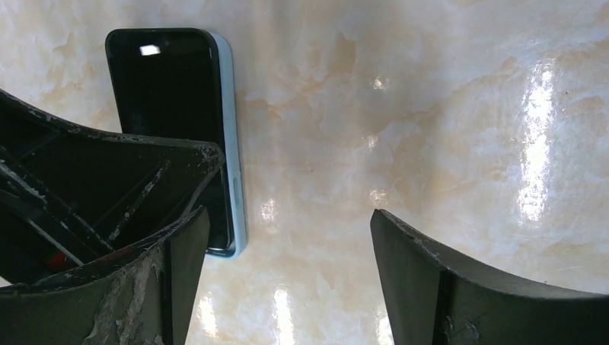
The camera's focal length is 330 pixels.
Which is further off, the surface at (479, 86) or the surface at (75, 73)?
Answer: the surface at (75, 73)
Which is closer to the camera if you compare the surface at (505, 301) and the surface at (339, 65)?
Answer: the surface at (505, 301)
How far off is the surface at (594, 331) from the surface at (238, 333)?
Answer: ~26.6 cm
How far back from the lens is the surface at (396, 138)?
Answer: ~17.8 cm
